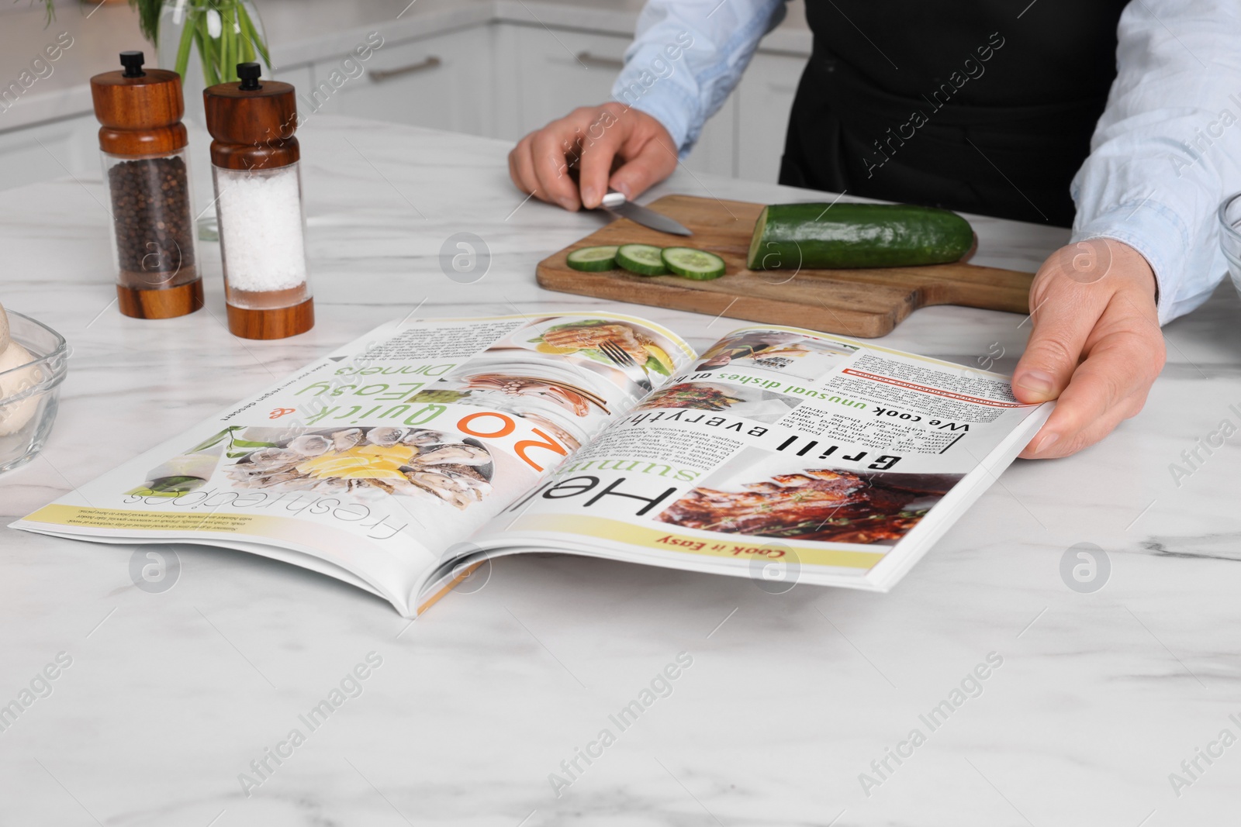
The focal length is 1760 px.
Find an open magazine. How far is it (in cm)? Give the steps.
Position in the image: (571, 453)
Endpoints: (20, 520), (1040, 423)
Span in the image = sqrt((1040 - 20)^2 + (520 - 423)^2) = 1025 px
True span: about 49.2 cm
Depth = focal length * true span / span in the image = 1760 * 49.2 / 1025 = 84.5 cm
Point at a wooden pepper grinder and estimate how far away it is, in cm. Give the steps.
Position in the image: (260, 205)
Endpoints: (245, 63), (272, 336)
Span in the image = sqrt((272 - 245)^2 + (336 - 63)^2) = 274 px
True span: about 15.7 cm
Depth = focal length * true span / span in the image = 1760 * 15.7 / 274 = 100.8 cm
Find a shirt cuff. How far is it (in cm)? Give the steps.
Position in the image: (1152, 246)
Endpoints: (1114, 207), (1197, 304)
Span in the image = sqrt((1197 - 1114)^2 + (304 - 207)^2) = 128 px
True span: about 7.4 cm
Depth = focal length * true span / span in the image = 1760 * 7.4 / 128 = 101.8 cm
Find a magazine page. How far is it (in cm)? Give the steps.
Position in the image: (380, 446)
Endpoints: (18, 526), (693, 353)
Span in the image = sqrt((693 - 18)^2 + (526 - 353)^2) = 697 px
True span: about 34.3 cm
Depth = focal length * true span / span in the image = 1760 * 34.3 / 697 = 86.6 cm
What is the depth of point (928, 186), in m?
1.43
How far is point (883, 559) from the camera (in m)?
0.74
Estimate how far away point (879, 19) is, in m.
1.38
